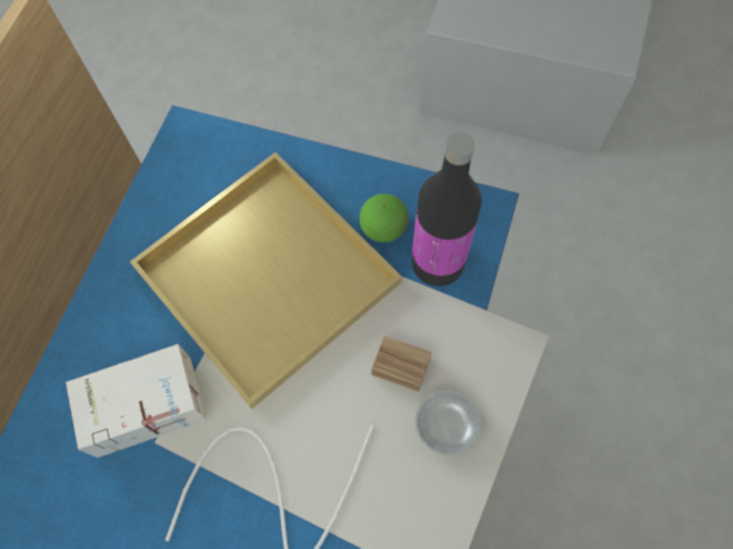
The distance from the camera to the bottle near <446, 216> is thirty-two inches.
Seen from the camera, the box near <134, 401> lies at a depth of thirty-four inches.
The distance from the camera to the block near <400, 363> is thirty-six inches.
The distance from the box near <134, 401> to the bottle near <446, 216> is eighteen inches.
